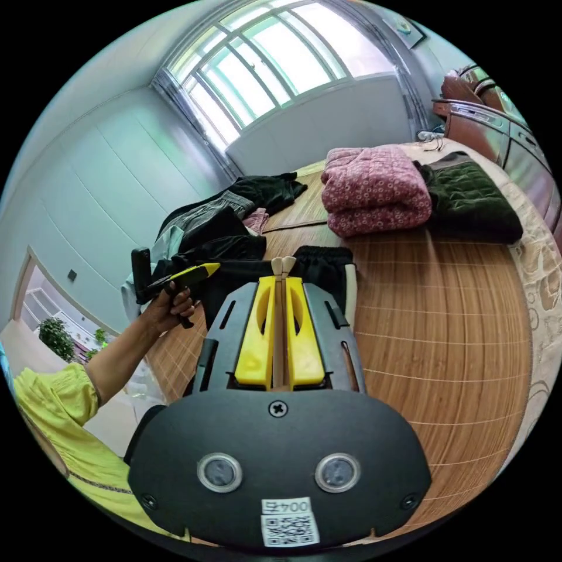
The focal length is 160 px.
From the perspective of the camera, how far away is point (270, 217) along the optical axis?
0.67 m

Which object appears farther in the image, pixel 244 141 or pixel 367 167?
pixel 244 141

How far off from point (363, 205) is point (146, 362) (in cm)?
89.0

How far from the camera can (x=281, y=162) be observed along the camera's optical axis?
150.4 centimetres

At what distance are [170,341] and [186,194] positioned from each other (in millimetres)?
1850

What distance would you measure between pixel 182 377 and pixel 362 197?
59.4 centimetres

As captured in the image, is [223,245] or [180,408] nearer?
[180,408]

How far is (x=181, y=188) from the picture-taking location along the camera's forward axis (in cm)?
154.8

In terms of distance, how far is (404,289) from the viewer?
23.2 cm

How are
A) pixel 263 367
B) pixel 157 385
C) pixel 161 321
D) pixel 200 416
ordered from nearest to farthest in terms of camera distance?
pixel 200 416 < pixel 263 367 < pixel 161 321 < pixel 157 385

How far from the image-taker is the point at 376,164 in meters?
0.25

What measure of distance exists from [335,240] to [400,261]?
0.545 ft

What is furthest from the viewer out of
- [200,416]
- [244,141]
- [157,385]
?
[244,141]

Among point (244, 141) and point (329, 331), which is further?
point (244, 141)

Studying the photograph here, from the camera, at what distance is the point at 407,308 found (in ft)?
0.70

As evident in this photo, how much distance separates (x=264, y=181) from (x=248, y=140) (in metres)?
1.32

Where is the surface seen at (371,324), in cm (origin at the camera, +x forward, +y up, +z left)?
(23.1, -6.5, -14.5)

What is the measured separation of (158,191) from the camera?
1340mm

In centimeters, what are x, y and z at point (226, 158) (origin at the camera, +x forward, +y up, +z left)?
(164.1, 156.0, 67.4)

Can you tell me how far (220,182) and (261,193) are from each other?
173.1 cm

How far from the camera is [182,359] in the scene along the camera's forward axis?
15.62 inches

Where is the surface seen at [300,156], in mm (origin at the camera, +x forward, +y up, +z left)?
(1369, 1299, -211)

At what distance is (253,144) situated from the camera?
1.43 meters
